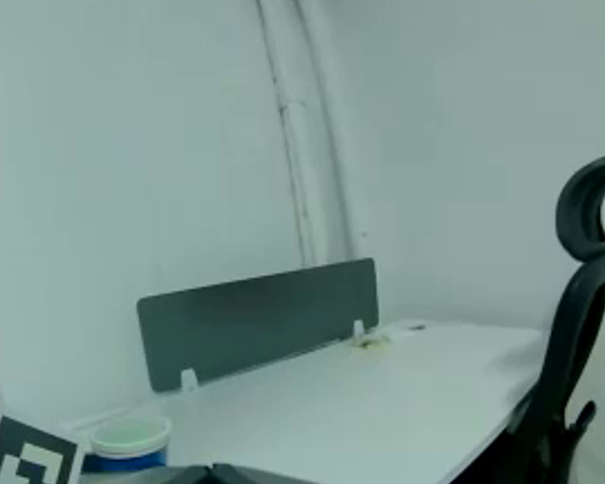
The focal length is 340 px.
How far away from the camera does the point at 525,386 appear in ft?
2.010

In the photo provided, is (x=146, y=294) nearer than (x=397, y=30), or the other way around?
(x=146, y=294)

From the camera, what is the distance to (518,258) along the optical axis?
101.3 centimetres

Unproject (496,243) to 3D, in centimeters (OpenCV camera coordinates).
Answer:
(60.8, -1.1, 105.6)

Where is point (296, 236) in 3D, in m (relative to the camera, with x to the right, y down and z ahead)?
(-0.018, -0.020, 1.190)

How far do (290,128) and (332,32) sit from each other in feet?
1.802

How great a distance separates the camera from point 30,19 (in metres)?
0.703

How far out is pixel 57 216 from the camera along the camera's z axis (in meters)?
0.703

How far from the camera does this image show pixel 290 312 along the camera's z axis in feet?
3.142

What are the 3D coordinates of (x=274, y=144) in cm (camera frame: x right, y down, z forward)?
(-8.9, -33.8, 118.5)

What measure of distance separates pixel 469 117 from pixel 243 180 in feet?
2.457

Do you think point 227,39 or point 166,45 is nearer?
point 166,45

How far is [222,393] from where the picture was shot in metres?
0.723

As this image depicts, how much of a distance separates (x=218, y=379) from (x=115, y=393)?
28.0cm

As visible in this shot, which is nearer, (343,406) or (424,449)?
(424,449)

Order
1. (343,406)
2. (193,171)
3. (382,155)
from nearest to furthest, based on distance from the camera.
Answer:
(343,406)
(193,171)
(382,155)

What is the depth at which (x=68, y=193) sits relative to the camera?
2.392ft

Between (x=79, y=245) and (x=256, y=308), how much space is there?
19.39 inches

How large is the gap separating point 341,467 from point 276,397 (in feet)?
0.930

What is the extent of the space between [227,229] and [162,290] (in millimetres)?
276

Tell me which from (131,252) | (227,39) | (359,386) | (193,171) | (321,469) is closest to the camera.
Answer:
(321,469)

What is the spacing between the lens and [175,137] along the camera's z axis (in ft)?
3.113

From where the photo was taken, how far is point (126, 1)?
2.959 feet
